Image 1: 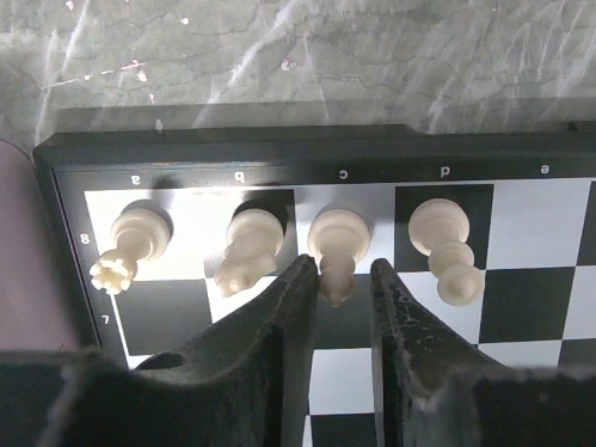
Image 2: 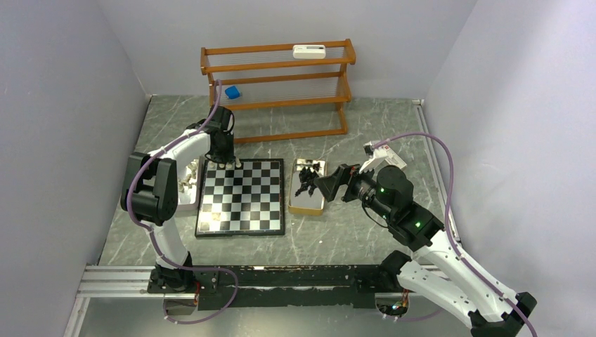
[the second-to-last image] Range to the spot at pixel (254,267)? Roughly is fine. 15 centimetres
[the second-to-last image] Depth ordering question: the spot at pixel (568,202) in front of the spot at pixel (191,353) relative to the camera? nope
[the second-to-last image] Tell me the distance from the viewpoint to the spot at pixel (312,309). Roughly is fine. 14 centimetres
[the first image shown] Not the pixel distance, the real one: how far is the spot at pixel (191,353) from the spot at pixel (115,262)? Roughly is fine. 7 centimetres
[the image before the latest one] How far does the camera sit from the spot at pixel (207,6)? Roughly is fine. 16 centimetres
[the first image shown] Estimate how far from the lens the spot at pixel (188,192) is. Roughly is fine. 17 centimetres
